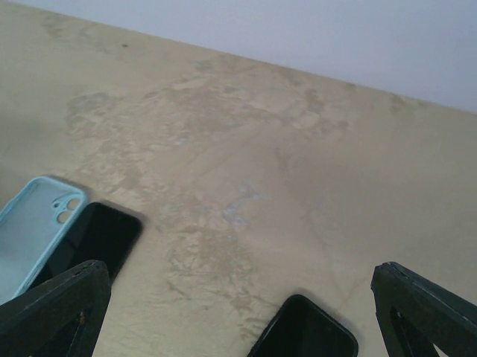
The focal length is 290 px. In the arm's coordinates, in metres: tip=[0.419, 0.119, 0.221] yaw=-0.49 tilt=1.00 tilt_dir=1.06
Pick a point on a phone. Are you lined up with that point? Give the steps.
Phone: at (103, 234)
Spot straight below the gripper: (234, 326)
Error right in the image ≈ -0.140 m
Error up in the image ≈ 0.084 m
Image right, in the arm's axes = (cos(yaw), sin(yaw)) = (cos(-0.49), sin(-0.49)) = (0.882, -0.471)
Image up, in the arm's axes = (-sin(yaw), cos(yaw)) = (0.471, 0.882)
Move = error right × image right + error up × image up = -0.140 × (0.882, -0.471) + 0.084 × (0.471, 0.882) = (-0.084, 0.140) m
Target = tip + move = (0.419, 0.119) + (-0.084, 0.140) = (0.335, 0.259) m
Distance to move = √((-0.084)² + 0.140²) = 0.163 m
Lined up (within 0.02 m)? 0.163 ≥ 0.02, so no
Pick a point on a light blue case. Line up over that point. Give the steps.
Light blue case: at (35, 223)
Spot straight below the gripper: (234, 326)
Error right in the image ≈ -0.220 m
Error up in the image ≈ 0.097 m
Image right, in the arm's axes = (cos(yaw), sin(yaw)) = (cos(-0.49), sin(-0.49)) = (0.882, -0.471)
Image up, in the arm's axes = (-sin(yaw), cos(yaw)) = (0.471, 0.882)
Move = error right × image right + error up × image up = -0.220 × (0.882, -0.471) + 0.097 × (0.471, 0.882) = (-0.148, 0.189) m
Target = tip + move = (0.419, 0.119) + (-0.148, 0.189) = (0.271, 0.308) m
Distance to move = √((-0.148)² + 0.189²) = 0.240 m
Lined up before moving (within 0.02 m)? 0.240 ≥ 0.02, so no
